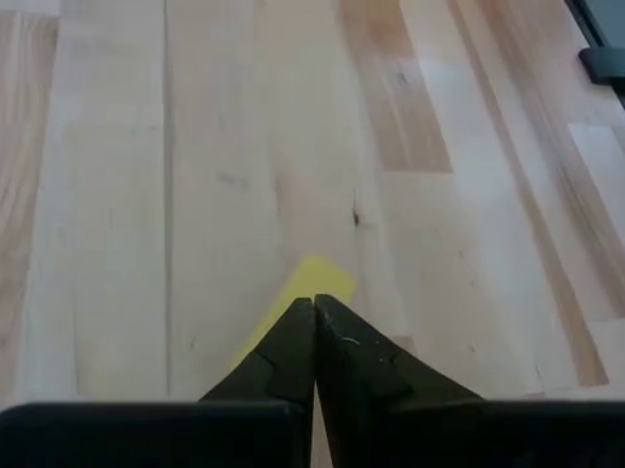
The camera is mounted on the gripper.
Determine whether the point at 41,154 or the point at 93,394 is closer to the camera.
point at 93,394

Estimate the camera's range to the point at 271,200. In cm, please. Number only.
17.4

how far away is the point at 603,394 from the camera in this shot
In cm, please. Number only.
18.8

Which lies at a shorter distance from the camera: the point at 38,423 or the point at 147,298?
point at 38,423

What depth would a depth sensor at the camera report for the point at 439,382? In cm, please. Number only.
6.4

